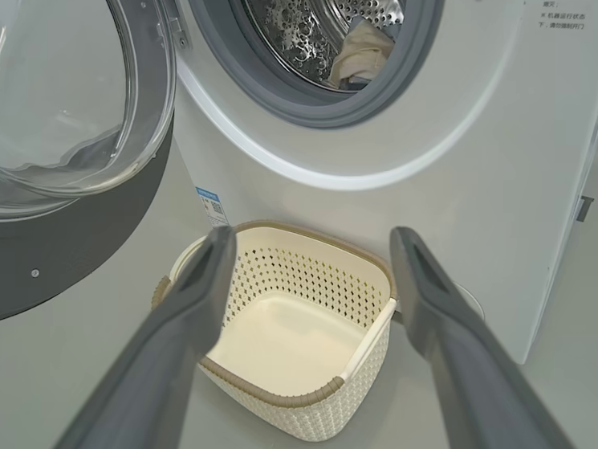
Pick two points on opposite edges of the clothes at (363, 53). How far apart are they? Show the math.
Real size ≈ 8.1 cm
Edges: (348, 84), (376, 28)
Size in the image = sqrt((376 - 348)^2 + (84 - 28)^2) = 63 px
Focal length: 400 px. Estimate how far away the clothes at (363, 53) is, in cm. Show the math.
Depth = focal length * real size / size in the image = 400 * 8.1 / 63 = 51.4 cm
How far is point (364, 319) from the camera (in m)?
0.557
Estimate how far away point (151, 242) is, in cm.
86.3
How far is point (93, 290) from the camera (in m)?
0.770
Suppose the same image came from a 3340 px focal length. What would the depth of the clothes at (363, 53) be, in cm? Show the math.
Depth = focal length * real size / size in the image = 3340 * 8.1 / 63 = 429.4 cm
